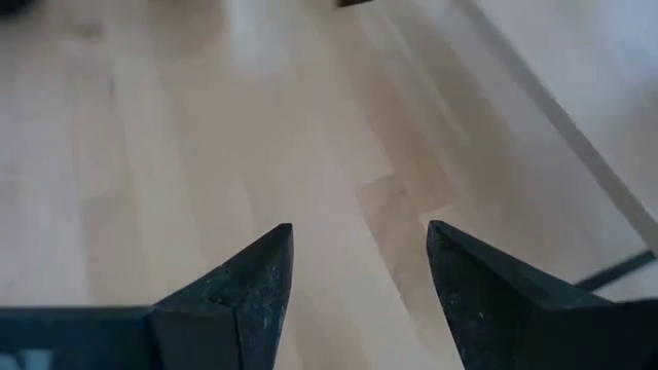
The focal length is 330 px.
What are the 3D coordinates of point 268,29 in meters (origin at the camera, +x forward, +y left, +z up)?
(0.402, 0.071, 0.188)

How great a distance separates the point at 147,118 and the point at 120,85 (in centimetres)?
5.6

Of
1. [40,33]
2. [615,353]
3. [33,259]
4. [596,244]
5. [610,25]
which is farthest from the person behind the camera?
[40,33]

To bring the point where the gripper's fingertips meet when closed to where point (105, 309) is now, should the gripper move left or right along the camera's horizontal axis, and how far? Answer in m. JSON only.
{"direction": "left", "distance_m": 0.035}

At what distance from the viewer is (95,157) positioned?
1.045 ft

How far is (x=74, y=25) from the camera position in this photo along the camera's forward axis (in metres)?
0.387

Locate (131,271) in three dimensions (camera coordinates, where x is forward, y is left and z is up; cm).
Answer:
(27.7, 16.4, -7.2)

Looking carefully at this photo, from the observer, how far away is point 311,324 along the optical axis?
0.268 metres

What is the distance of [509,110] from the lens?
372 millimetres

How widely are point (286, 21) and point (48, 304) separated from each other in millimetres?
373

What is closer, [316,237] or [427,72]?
[316,237]

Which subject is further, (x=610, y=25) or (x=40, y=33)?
(x=40, y=33)

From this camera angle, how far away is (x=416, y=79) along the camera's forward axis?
383mm

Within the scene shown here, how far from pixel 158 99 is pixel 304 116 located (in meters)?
0.155

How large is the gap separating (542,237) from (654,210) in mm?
160

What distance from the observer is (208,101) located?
1.159ft

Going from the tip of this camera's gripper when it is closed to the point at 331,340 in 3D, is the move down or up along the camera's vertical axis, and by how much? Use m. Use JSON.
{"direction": "down", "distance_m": 0.105}

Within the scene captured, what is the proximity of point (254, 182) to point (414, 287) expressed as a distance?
0.173 metres

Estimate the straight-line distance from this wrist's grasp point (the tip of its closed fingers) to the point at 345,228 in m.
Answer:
0.195

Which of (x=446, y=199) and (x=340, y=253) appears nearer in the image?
(x=340, y=253)

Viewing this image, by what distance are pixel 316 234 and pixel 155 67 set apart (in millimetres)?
261

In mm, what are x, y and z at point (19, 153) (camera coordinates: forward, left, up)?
(315, 294, 30)

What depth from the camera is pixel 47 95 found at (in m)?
0.345

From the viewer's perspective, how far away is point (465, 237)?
94mm

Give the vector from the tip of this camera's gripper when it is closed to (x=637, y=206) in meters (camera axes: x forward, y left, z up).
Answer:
(0.055, -0.143, 0.008)

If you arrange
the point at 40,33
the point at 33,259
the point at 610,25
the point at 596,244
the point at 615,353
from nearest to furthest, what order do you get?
the point at 615,353
the point at 610,25
the point at 33,259
the point at 596,244
the point at 40,33

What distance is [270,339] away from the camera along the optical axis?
0.080 metres
